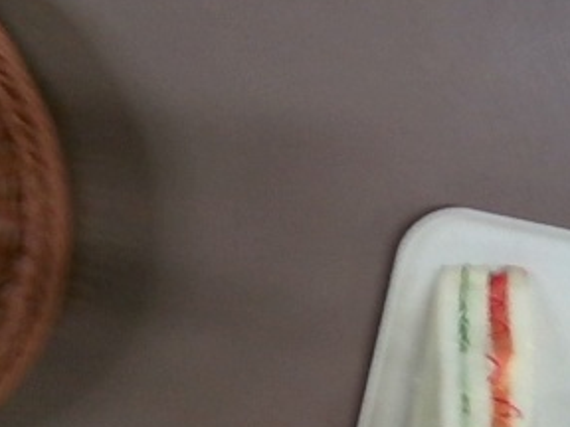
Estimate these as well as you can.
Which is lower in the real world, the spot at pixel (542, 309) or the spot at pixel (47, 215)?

the spot at pixel (542, 309)

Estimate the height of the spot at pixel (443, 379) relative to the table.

4.4 centimeters

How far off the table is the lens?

42.5 centimeters

